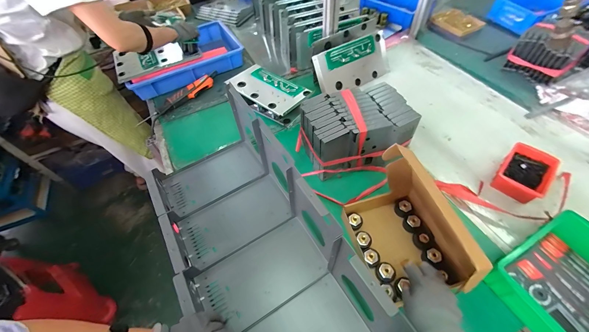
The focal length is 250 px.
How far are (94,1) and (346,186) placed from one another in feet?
2.535

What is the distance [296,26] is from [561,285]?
98.5 centimetres

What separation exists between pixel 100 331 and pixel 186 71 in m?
0.794

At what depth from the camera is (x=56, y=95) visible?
743mm

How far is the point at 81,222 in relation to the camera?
1.461m

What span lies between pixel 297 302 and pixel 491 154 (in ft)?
2.159

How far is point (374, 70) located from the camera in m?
0.900

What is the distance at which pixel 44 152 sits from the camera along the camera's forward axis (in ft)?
4.228

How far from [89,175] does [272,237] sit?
150.7 centimetres

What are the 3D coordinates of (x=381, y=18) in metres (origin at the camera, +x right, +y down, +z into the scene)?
(0.382, -0.646, 1.092)

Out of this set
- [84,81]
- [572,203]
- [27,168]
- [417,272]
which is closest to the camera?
[417,272]

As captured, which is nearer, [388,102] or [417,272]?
[417,272]

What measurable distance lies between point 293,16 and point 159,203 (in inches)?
31.42

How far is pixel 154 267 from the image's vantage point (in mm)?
1274

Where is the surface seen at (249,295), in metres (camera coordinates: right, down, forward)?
(-0.096, 0.272, 0.524)

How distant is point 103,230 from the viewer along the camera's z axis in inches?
57.12

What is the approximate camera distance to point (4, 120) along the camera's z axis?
129.0 cm

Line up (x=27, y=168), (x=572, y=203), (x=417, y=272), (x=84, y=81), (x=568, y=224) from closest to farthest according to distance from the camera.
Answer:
(x=417, y=272) < (x=568, y=224) < (x=572, y=203) < (x=84, y=81) < (x=27, y=168)

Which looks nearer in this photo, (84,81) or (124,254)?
(84,81)

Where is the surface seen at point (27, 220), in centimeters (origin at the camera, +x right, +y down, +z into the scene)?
(-142.8, 29.0, 133.0)

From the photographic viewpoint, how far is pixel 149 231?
1397 millimetres

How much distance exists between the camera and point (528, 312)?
1.439 ft

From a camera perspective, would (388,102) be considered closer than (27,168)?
Yes
